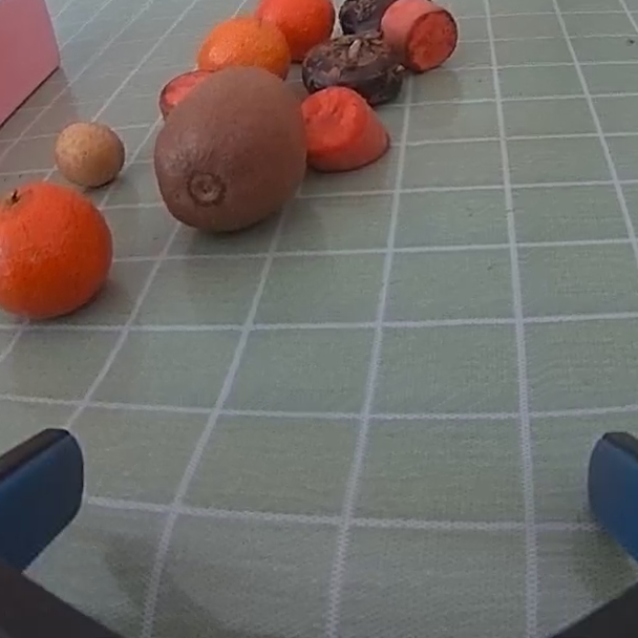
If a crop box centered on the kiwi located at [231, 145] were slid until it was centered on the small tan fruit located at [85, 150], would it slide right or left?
left
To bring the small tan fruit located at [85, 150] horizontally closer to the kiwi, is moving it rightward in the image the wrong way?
no
